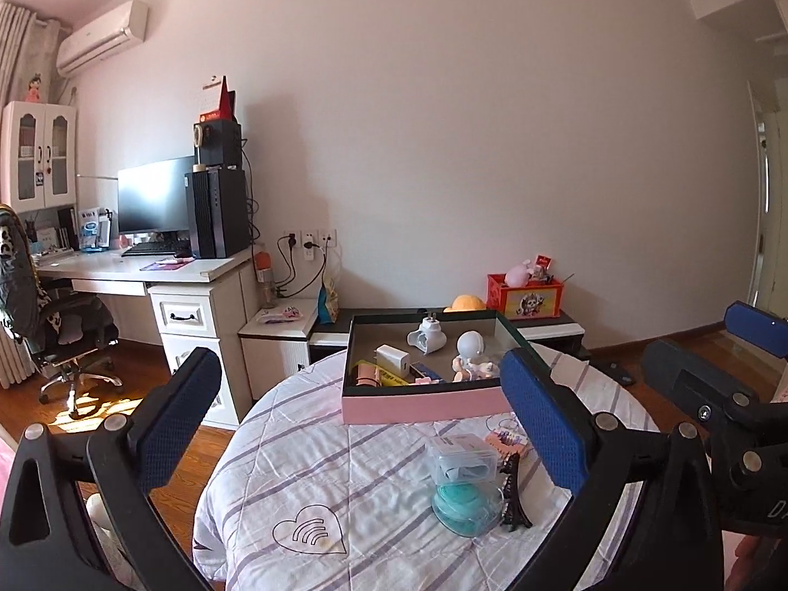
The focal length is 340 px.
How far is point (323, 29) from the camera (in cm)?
142.3
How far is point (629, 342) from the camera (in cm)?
155.0
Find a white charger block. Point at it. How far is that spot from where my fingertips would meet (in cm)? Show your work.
Where the fingertips would meet: pixel (357, 340), depth: about 13.1 cm
White charger block: pixel (394, 360), depth: about 48.8 cm
Ahead = object depth - fingertip depth = 48.8 - 13.1 = 35.7 cm
Right of the fingertips: about 5.6 cm
Down from the fingertips: about 12.8 cm
Straight-line distance = sqrt(ahead^2 + right^2 + down^2) = sqrt(35.7^2 + 5.6^2 + 12.8^2) = 38.3 cm
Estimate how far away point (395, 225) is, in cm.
156.8
